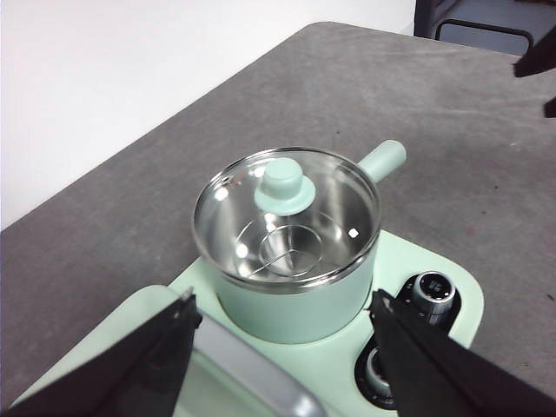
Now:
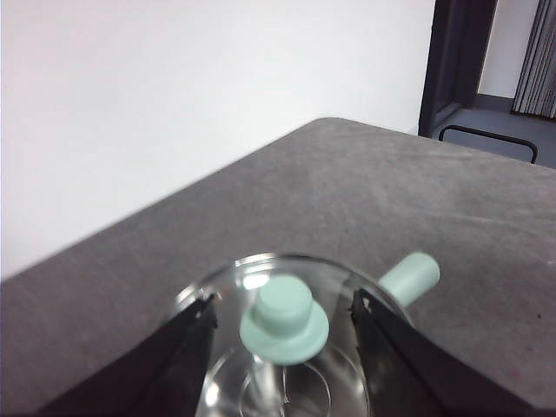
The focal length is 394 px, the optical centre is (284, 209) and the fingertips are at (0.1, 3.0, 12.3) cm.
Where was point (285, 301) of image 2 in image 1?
[283, 172]
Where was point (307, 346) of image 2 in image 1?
[300, 202]
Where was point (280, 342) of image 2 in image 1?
[281, 202]
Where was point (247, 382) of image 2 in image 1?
[262, 241]
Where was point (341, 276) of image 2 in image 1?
[326, 161]
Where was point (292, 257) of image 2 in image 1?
[288, 150]
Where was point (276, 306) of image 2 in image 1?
[277, 176]
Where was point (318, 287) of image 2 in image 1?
[308, 169]
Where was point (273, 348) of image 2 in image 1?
[276, 206]
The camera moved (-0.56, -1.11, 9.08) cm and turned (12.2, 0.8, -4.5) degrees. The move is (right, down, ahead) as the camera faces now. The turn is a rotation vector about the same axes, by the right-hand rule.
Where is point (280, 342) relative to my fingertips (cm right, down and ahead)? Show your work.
Same point in image 1: (281, 202)
Lens distortion: small
Without the rotation = (281, 202) rotated by (-12.2, -0.8, 4.5) degrees = (273, 286)
Disparity in y = 286 − 342 = -56 px
Pixels from centre = 286 − 209 = 77 px
Depth = (focal length × move down − pixels from centre × move ahead) ÷ disparity = (394 × (-1.11) − 77 × 9.08) ÷ (-56) = (-437.34 − 699.16) ÷ (-56) = -1136.5 ÷ (-56) = 20.3 cm
Right of the camera = (x − centre x) × depth ÷ focal length = (280 − 284) × 20.3 ÷ 394 = -0.2 cm
Down from the camera = (y − centre y) × depth ÷ focal length = (342 − 209) × 20.3 ÷ 394 = 6.9 cm
From the fingertips = (right, down, depth) − fingertips = (-0.2, 6.9, 20.3) − (0.1, 3.0, 12.3) = (-0.3, 3.9, 8.0) cm
Between the fingers? no
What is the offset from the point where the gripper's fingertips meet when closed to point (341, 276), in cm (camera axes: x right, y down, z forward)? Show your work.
Same point in image 1: (326, 161)
Lens distortion: small
Without the rotation = (326, 161) rotated by (-12.2, -0.8, 4.5) degrees = (321, 248)
Disparity in y = 248 − 276 = -28 px
Pixels from centre = 248 − 209 = 39 px
Depth = (focal length × move down − pixels from centre × move ahead) ÷ disparity = (394 × (-1.11) − 39 × 9.08) ÷ (-28) = (-437.34 − 354.12) ÷ (-28) = -791.46 ÷ (-28) = 28.3 cm
Right of the camera = (x − centre x) × depth ÷ focal length = (341 − 284) × 28.3 ÷ 394 = 4.1 cm
Down from the camera = (y − centre y) × depth ÷ focal length = (276 − 209) × 28.3 ÷ 394 = 4.8 cm
From the fingertips = (right, down, depth) − fingertips = (4.1, 4.8, 28.3) − (0.1, 3.0, 12.3) = (4.0, 1.8, 16.0) cm
Between the fingers? no
